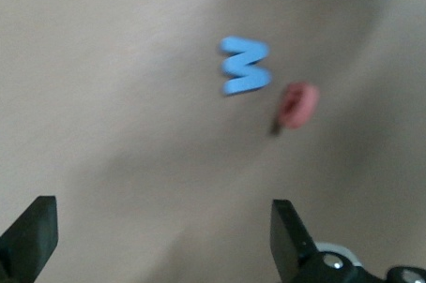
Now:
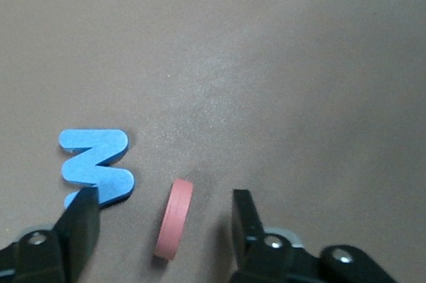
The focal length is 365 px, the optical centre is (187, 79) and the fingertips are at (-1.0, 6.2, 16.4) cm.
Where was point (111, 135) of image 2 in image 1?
[256, 46]
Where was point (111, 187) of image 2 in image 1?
[255, 80]
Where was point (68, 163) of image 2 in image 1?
[227, 61]
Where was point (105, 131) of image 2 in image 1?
[253, 42]
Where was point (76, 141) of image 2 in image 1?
[233, 47]
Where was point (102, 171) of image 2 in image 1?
[250, 69]
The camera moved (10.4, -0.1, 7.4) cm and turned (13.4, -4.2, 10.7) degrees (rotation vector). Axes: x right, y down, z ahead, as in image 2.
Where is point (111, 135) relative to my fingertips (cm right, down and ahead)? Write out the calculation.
Same point in image 1: (256, 46)
Lens distortion: small
Corrected for the turn = (256, 46) rotated by (-13.4, 4.2, -10.7) degrees = (285, 116)
Disparity in x = 285 - 111 = 174 px
Pixels from centre = 285 - 187 = 98 px
Depth = (focal length * move right - pixels from centre * move ahead) / disparity = (365 * 10.4 - 98 * 7.4) / 174 = (3796 - 725.2) / 174 = 3070.8 / 174 = 17.6 cm
Right of the camera = (x - centre x) * depth / focal length = (111 - 187) * 17.6 / 365 = -3.7 cm
Down from the camera = (y - centre y) * depth / focal length = (135 - 79) * 17.6 / 365 = 2.7 cm
Offset = (right, down, depth) - fingertips = (-3.7, 2.7, 17.6) - (-1.0, 6.2, 16.4) = (-2.7, -3.5, 1.2) cm
Between the fingers? no
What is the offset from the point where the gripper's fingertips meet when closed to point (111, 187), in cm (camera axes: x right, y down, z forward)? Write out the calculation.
Same point in image 1: (255, 80)
Lens distortion: small
Corrected for the turn = (255, 80) rotated by (-13.4, 4.2, -10.7) degrees = (292, 151)
Disparity in x = 292 - 111 = 181 px
Pixels from centre = 292 - 187 = 105 px
Depth = (focal length * move right - pixels from centre * move ahead) / disparity = (365 * 10.4 - 105 * 7.4) / 181 = (3796 - 777) / 181 = 3019 / 181 = 16.7 cm
Right of the camera = (x - centre x) * depth / focal length = (111 - 187) * 16.7 / 365 = -3.5 cm
Down from the camera = (y - centre y) * depth / focal length = (187 - 79) * 16.7 / 365 = 4.9 cm
Offset = (right, down, depth) - fingertips = (-3.5, 4.9, 16.7) - (-1.0, 6.2, 16.4) = (-2.5, -1.3, 0.3) cm
Between the fingers? maybe
